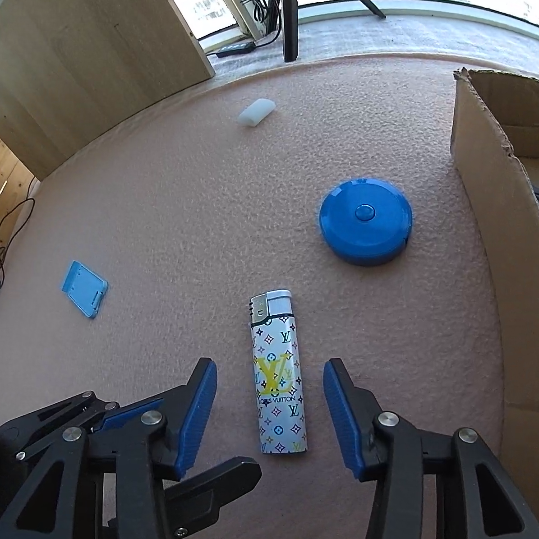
(1) Compare the depth of the open cardboard box at (x=506, y=251) and the white patterned lighter at (x=277, y=377); which is closer to the camera?
Solution: The open cardboard box.
(2) Which one's nearer, the blue round case at (x=365, y=221) or the light-blue flat stand at (x=84, y=289)?
Solution: The blue round case.
(3) With the gripper opened to 1 cm, will the white patterned lighter at (x=277, y=377) fit between the fingers? Reply YES or NO.
Solution: NO.
(4) How distant is the small white case at (x=257, y=111) from the mat at (x=177, y=205)? Use cm.
Solution: About 10.5 cm.
